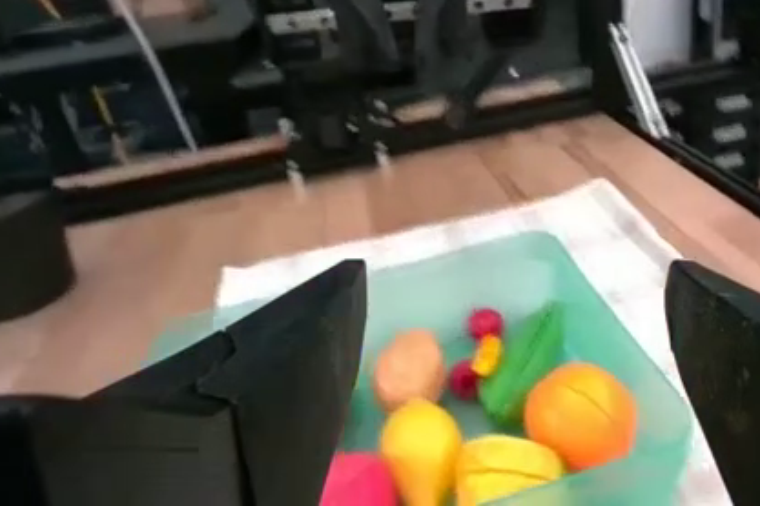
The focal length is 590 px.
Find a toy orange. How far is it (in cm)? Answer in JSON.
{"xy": [580, 404], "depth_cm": 28.5}
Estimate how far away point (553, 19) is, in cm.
41.2
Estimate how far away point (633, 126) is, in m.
0.730
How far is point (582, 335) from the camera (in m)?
0.372
